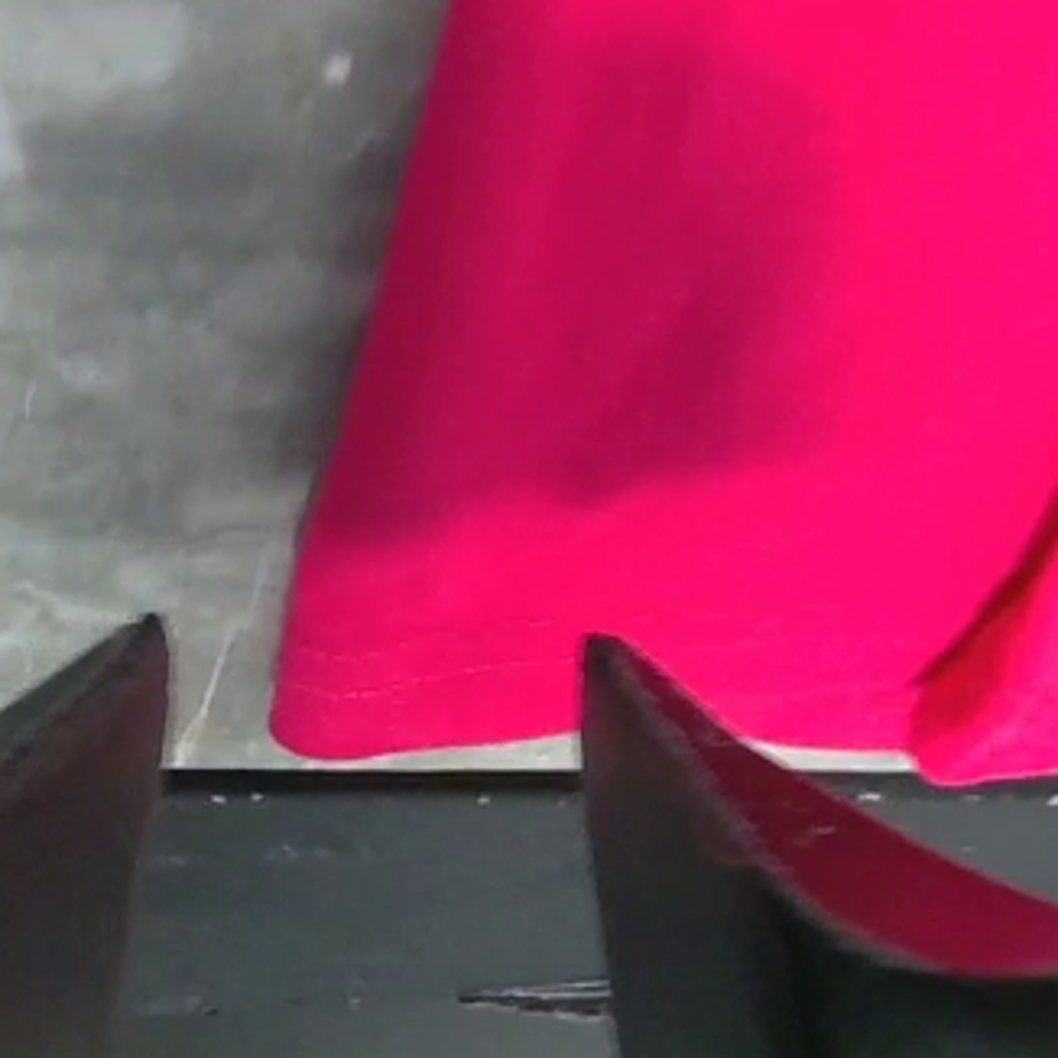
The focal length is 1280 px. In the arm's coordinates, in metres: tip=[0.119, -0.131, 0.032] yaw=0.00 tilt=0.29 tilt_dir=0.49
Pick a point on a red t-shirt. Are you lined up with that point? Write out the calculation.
Red t-shirt: at (358, 676)
Where the gripper would land: (337, 541)
Error right in the picture ≈ 0.002 m
Error up in the picture ≈ -0.027 m
Picture right, in the arm's axes = (cos(yaw), sin(yaw)) = (cos(0.00), sin(0.00)) = (1.000, 0.000)
Picture up, in the arm's axes = (-sin(yaw), cos(yaw)) = (0.000, 1.000)
Move = error right × picture right + error up × picture up = 0.002 × (1.000, 0.000) + (-0.027) × (0.000, 1.000) = (0.002, -0.027) m
Target = tip + move = (0.119, -0.131) + (0.002, -0.027) = (0.121, -0.158) m
Distance to move = √(0.002² + (-0.027)²) = 0.027 m
Lined up (within 0.02 m)? 0.027 ≥ 0.02, so no
